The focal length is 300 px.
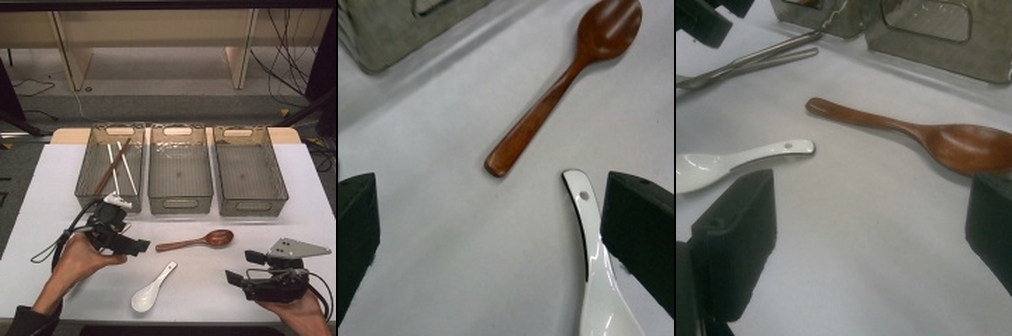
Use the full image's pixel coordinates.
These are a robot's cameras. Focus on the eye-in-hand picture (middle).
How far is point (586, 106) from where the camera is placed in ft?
0.741

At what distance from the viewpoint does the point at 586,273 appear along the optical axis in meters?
0.185

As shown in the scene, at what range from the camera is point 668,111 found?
247 millimetres

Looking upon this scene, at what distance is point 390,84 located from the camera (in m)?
0.187

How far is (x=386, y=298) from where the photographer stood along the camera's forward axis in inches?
5.94

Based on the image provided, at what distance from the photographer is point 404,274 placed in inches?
6.18

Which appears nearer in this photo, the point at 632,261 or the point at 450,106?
the point at 632,261

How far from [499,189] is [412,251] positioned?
0.063 metres

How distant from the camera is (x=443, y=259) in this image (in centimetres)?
16.6

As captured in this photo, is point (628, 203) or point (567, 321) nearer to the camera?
point (628, 203)

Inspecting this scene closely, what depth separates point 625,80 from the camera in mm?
245

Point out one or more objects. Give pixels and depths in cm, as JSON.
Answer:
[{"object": "white spoon", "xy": [597, 279], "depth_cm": 18.7}, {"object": "wooden spoon", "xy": [561, 90], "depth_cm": 21.6}]

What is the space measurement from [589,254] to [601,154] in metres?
0.068

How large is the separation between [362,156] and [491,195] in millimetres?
80

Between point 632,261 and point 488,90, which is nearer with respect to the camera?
point 632,261

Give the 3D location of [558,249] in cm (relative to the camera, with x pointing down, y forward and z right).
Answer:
(4.9, 18.8, 3.1)

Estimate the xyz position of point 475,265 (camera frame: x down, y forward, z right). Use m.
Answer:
(0.055, 0.170, -0.017)

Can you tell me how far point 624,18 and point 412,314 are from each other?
9.69 inches
